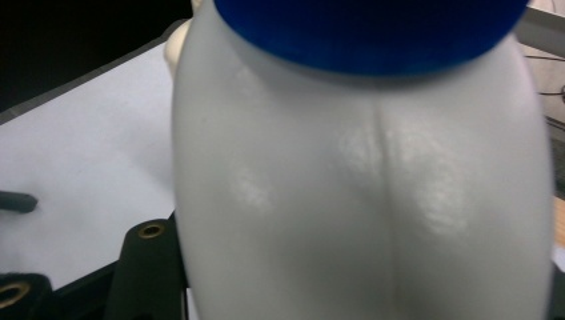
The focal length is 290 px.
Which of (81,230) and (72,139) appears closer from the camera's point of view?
(81,230)

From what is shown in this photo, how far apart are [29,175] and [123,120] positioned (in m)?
0.127

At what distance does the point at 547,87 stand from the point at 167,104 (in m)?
1.907

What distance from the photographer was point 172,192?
0.347 m

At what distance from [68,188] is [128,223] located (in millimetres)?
96

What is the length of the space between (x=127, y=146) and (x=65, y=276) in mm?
168

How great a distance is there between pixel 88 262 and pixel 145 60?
34.5 cm

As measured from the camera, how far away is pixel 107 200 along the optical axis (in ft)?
1.108

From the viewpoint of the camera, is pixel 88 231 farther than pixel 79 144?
No

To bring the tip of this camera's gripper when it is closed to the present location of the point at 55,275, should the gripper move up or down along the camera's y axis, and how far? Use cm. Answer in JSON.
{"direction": "down", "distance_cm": 10.9}

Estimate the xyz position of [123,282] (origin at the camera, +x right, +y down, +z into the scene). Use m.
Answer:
(-0.032, 0.024, 0.057)

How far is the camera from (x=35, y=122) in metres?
0.406

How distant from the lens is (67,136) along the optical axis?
39.2 cm

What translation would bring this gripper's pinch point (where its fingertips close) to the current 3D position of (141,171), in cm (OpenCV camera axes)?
(-18.5, 0.8, 25.1)

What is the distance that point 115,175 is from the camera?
358 mm

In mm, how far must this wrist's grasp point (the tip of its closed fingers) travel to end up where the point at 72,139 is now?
405

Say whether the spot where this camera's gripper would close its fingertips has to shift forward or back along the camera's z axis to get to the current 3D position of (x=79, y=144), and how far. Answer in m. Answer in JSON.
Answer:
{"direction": "forward", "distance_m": 0.272}

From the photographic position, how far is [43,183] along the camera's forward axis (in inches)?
13.73

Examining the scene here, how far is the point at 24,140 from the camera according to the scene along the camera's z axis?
38.5cm

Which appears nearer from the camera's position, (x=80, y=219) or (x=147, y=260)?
(x=147, y=260)

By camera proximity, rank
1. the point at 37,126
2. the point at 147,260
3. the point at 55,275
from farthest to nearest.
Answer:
the point at 37,126 → the point at 55,275 → the point at 147,260

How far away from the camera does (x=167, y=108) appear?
431mm

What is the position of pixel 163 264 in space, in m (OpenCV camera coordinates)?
(-0.026, 0.023, 0.062)

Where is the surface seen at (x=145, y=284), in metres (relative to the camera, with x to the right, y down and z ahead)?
(-0.027, 0.025, 0.057)

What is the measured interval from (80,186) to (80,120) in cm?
11.6

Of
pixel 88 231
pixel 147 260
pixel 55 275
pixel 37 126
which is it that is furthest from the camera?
pixel 37 126

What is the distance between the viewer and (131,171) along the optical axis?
36.3cm
